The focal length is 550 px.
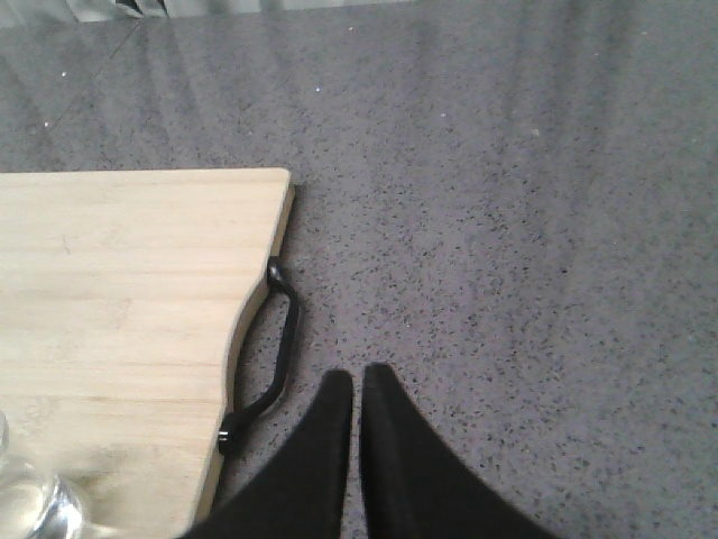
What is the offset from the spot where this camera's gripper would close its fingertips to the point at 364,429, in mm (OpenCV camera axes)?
(0, 2, -9)

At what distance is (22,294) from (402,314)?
206mm

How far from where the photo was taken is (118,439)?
234 mm

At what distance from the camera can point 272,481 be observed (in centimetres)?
7.4

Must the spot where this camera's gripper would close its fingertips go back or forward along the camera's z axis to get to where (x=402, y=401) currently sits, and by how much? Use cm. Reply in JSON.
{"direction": "back", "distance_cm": 1.9}

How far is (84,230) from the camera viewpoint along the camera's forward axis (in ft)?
1.102

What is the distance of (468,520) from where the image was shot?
65 millimetres

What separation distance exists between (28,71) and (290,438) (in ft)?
1.970

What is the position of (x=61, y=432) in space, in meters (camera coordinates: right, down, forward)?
(-0.130, 0.075, 0.238)

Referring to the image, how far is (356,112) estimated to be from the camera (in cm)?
44.3

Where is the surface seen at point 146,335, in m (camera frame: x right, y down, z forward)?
(-0.107, 0.038, 0.273)

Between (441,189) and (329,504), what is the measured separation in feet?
1.010

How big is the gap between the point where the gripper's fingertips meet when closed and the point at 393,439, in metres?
0.032

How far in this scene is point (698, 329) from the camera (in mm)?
270

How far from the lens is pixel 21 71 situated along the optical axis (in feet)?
1.800

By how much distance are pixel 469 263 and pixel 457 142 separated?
0.124 metres

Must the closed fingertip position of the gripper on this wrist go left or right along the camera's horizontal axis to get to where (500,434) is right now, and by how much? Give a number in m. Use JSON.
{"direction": "right", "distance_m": 0.059}

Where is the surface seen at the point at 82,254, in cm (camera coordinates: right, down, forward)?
(-16.3, -0.2, 32.1)

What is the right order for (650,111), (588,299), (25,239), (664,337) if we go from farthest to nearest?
(650,111)
(25,239)
(588,299)
(664,337)

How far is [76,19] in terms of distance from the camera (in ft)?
2.082

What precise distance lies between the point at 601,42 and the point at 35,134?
1.617 feet

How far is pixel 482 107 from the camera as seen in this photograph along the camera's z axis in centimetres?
43.3

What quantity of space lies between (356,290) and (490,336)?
3.03 inches

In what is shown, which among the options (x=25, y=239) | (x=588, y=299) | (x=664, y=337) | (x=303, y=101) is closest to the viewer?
(x=664, y=337)

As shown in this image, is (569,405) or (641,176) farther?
(641,176)

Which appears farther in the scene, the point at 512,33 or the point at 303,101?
the point at 512,33
